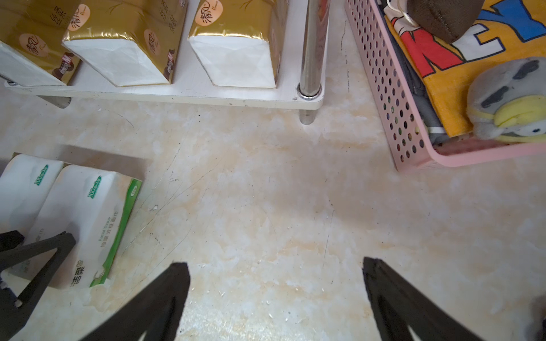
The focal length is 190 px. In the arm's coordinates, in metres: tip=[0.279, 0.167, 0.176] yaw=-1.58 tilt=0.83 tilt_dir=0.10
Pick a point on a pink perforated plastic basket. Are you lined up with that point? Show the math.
Pink perforated plastic basket: at (473, 156)
Where the gripper would land if lowered straight down: (290, 258)
Offset right in the image ≈ 0.182 m
Offset up in the image ≈ 0.091 m
Image right, in the arm's axes = (cos(yaw), sin(yaw)) = (cos(-1.58), sin(-1.58)) = (-0.009, -1.000)
Image up, in the arm's axes = (-sin(yaw), cos(yaw)) = (1.000, -0.009)
Move = offset right · image right + offset up · image up = 0.182 · (-0.009, -1.000) + 0.091 · (1.000, -0.009) = (0.089, -0.183) m
Goal = tip + move = (0.279, 0.167) + (0.089, -0.183) = (0.368, -0.016) m
Length of the move = √(0.089² + (-0.183)²) = 0.203 m
Lined up (within 0.02 m)? 0.203 ≥ 0.02, so no
